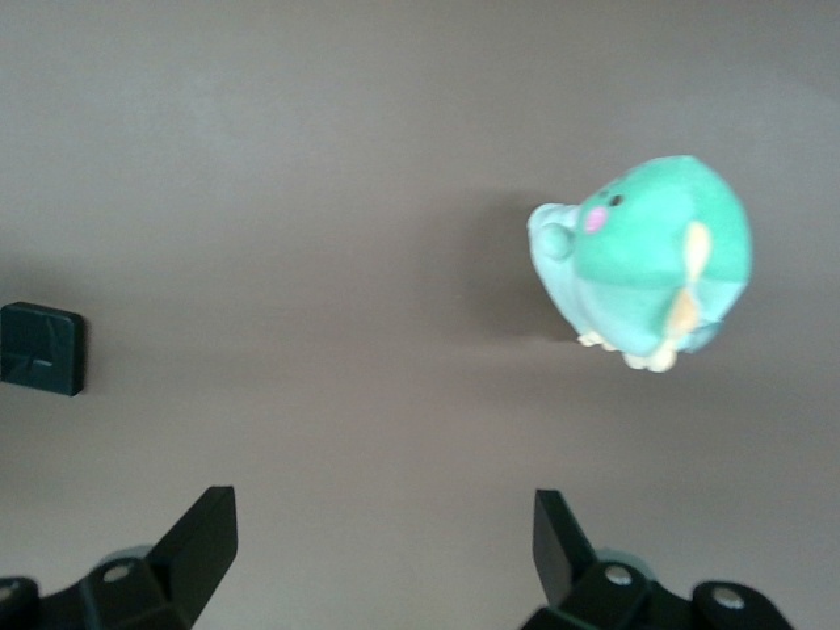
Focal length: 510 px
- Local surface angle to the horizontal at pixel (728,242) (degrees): 30
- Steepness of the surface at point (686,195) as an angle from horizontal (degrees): 30
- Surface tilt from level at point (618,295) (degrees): 45
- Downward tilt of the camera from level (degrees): 76
